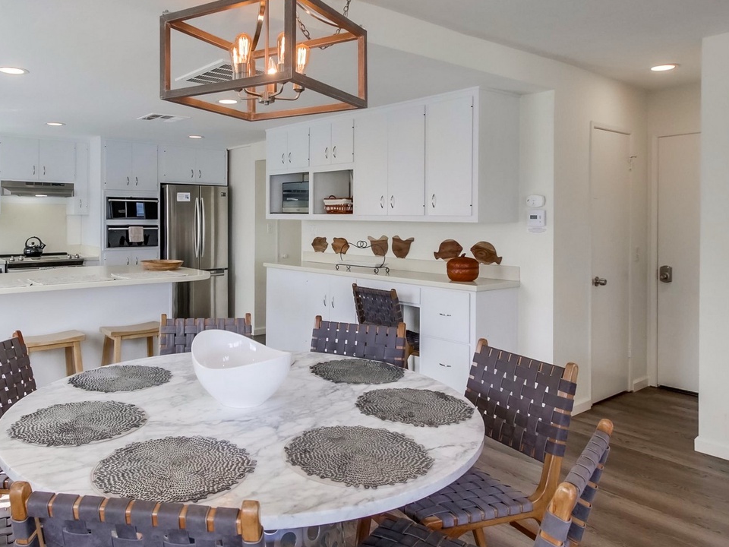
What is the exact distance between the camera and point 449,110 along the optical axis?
13.0 ft

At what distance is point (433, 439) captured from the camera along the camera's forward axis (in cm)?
162

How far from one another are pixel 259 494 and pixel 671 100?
15.8 feet

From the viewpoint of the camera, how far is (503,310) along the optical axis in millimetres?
4024

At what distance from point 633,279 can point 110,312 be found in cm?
404

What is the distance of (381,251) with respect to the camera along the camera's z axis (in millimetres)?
4764

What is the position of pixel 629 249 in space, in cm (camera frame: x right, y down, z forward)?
(203, -21, 487)

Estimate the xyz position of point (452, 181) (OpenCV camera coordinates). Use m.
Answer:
(0.57, -0.63, 3.98)

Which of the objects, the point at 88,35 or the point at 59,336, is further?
the point at 59,336

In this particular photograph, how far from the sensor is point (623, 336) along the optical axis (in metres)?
4.84

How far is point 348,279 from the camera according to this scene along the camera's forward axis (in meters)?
4.53

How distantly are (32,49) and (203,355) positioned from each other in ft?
6.13

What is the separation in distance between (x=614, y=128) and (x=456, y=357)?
7.11 feet

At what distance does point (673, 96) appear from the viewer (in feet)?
15.9

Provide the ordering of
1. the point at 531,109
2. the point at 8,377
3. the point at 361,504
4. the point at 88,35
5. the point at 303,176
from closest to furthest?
the point at 361,504 < the point at 8,377 < the point at 88,35 < the point at 531,109 < the point at 303,176

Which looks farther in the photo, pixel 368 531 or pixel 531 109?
pixel 531 109

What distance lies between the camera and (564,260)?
4.11m

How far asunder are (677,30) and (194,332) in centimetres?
304

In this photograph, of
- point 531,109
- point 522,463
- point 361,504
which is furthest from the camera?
point 531,109

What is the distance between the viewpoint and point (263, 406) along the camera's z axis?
5.93 ft

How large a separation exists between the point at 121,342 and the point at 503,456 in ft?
8.15

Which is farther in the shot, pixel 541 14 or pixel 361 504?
pixel 541 14

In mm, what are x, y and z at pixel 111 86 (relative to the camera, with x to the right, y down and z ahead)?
(-1641, -1208, 3419)
